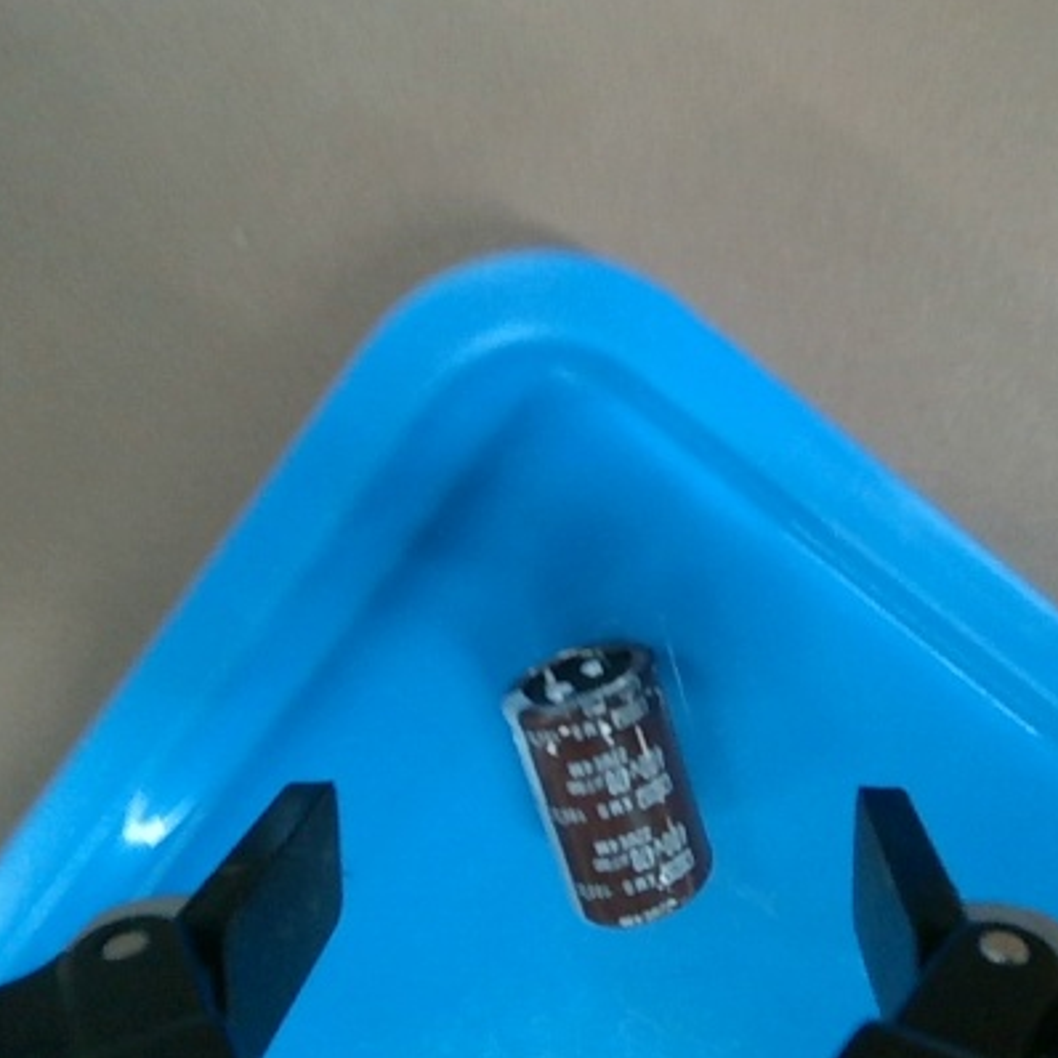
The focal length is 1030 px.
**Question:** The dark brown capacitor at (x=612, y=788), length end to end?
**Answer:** About 5.3 centimetres

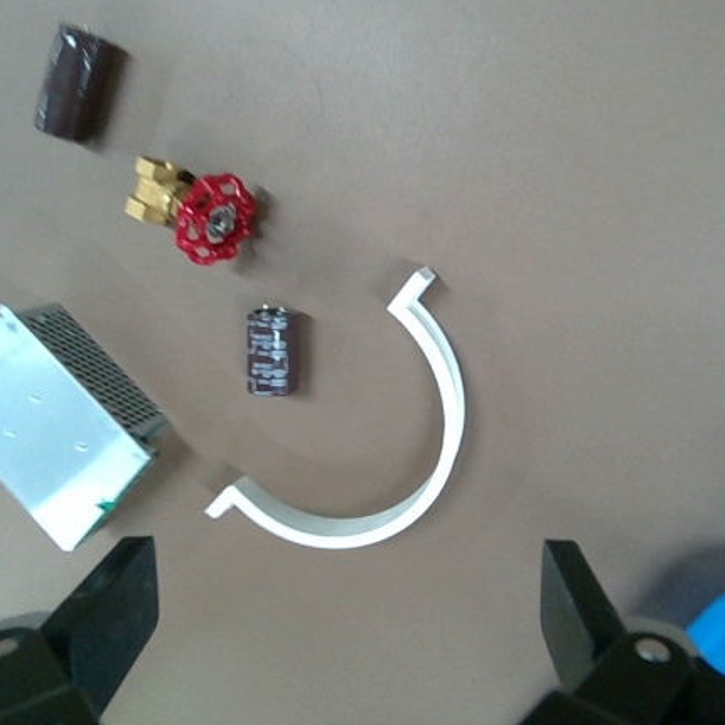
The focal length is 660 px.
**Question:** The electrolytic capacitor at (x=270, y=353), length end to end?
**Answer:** About 4.9 centimetres

